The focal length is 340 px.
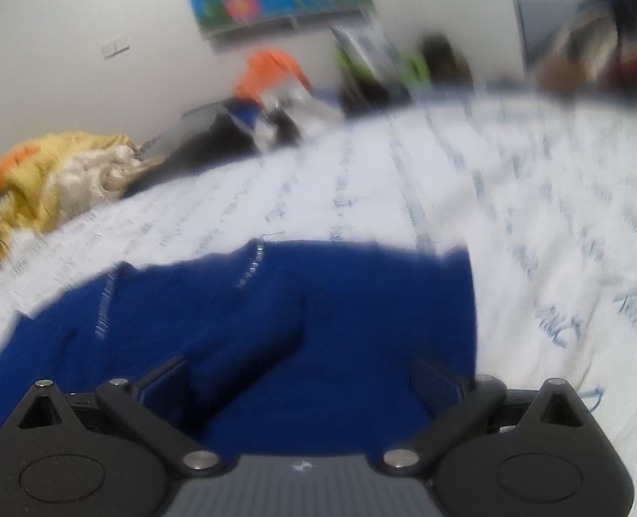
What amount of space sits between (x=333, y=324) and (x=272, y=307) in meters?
0.038

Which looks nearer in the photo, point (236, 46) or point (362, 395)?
point (362, 395)

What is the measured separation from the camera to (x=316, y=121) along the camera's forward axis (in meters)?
0.646

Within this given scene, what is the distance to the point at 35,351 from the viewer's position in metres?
0.229

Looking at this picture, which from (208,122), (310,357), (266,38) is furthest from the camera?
(266,38)

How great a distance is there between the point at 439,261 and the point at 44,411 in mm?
210

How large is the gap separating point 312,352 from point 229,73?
7.020 feet

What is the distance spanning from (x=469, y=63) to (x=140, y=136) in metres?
2.339

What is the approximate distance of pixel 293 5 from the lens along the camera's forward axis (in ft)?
5.788

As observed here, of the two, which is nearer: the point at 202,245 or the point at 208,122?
the point at 202,245

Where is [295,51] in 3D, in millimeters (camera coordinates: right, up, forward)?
(-137, 1368, 1929)

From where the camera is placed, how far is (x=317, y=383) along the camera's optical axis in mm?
152

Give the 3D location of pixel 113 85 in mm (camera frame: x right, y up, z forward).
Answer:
(-1221, 1076, 1589)

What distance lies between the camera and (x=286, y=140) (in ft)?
2.093

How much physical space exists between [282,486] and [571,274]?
19.9 centimetres

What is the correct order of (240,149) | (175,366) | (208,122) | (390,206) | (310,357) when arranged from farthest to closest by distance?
(208,122)
(240,149)
(390,206)
(310,357)
(175,366)

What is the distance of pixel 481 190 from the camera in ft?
0.889

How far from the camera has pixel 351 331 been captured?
17.5 cm

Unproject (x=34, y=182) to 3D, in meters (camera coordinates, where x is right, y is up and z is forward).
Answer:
(-0.754, 0.220, 0.657)

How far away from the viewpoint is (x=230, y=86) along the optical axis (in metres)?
1.883

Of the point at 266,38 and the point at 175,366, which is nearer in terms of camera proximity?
the point at 175,366

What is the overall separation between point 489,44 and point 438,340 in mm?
2502

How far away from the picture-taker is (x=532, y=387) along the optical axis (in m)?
0.119
